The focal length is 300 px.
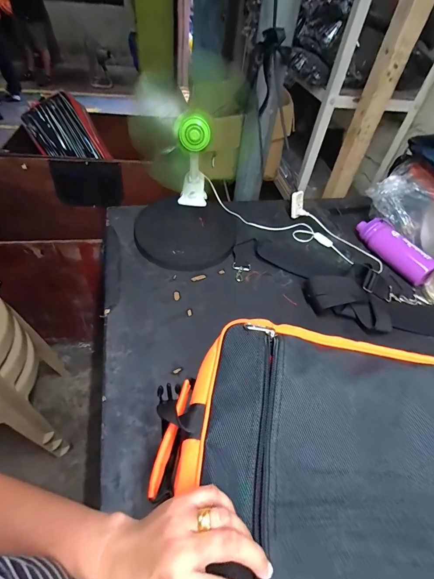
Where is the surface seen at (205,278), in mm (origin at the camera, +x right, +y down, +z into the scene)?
(-30, -29, 751)

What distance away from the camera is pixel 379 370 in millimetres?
355

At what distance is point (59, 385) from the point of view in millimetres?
1397

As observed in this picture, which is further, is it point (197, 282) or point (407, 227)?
point (407, 227)

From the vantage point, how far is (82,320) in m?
1.27

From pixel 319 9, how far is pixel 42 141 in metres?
1.47

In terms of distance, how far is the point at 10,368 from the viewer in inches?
34.60

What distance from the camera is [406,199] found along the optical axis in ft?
2.60

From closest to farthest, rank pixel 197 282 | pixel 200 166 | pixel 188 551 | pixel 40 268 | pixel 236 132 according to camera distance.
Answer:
pixel 188 551 < pixel 197 282 < pixel 40 268 < pixel 236 132 < pixel 200 166

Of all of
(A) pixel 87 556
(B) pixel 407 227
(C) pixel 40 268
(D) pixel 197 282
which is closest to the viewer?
(A) pixel 87 556

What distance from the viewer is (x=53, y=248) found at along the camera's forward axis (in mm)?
1000

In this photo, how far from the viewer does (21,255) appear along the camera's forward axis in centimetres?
100.7

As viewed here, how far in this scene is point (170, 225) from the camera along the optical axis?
0.82m

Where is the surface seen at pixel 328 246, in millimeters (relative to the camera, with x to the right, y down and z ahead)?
(328, -127, 873)

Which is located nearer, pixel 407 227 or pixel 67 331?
pixel 407 227

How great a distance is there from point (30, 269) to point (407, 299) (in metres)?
1.18

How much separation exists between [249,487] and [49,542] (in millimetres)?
185

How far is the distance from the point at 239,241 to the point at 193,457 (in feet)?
1.98

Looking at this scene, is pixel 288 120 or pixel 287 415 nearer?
pixel 287 415

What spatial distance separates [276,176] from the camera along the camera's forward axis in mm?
1512

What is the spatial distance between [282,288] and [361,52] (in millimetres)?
934

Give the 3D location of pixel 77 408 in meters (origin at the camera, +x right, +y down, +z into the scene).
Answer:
(-0.606, 0.514, 1.277)

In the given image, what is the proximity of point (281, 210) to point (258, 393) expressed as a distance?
75.8 centimetres
